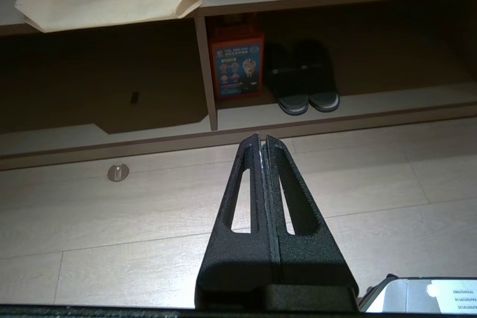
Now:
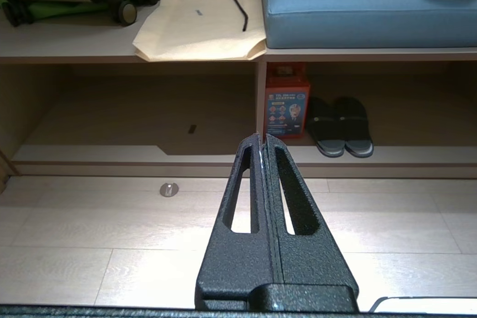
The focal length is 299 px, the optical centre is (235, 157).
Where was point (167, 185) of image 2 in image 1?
[115, 167]
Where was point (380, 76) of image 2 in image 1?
[343, 9]
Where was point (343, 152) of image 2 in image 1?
[308, 108]
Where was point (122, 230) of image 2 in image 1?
[70, 228]
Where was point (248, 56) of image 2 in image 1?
[178, 13]
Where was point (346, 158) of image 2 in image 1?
[310, 115]
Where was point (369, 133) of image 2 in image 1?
[334, 83]
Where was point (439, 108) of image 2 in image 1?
[407, 44]
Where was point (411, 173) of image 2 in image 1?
[379, 122]
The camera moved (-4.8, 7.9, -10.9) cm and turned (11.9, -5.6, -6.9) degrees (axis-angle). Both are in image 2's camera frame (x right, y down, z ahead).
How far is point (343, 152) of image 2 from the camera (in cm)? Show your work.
Match in image 1: (308, 108)
Lens distortion: small
Corrected for the turn = (308, 108) rotated by (-11.9, 5.6, 6.9) degrees = (341, 181)
Disparity in y = 181 - 152 = 29 px
Pixels from centre = 181 - 157 = 24 px
Depth = (focal length * move down - pixels from centre * move ahead) / disparity = (299 * 7.9 - 24 * (-10.9)) / 29 = (2362.1 - (-261.6)) / 29 = 2623.7 / 29 = 90.5 cm
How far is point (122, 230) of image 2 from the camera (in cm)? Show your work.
Match in image 1: (70, 228)
Lens distortion: small
Corrected for the turn = (70, 228) rotated by (-11.9, 5.6, 6.9) degrees = (86, 273)
Disparity in y = 273 - 230 = 43 px
Pixels from centre = 273 - 157 = 116 px
Depth = (focal length * move down - pixels from centre * move ahead) / disparity = (299 * 7.9 - 116 * (-10.9)) / 43 = (2362.1 - (-1264.4)) / 43 = 3626.5 / 43 = 84.3 cm
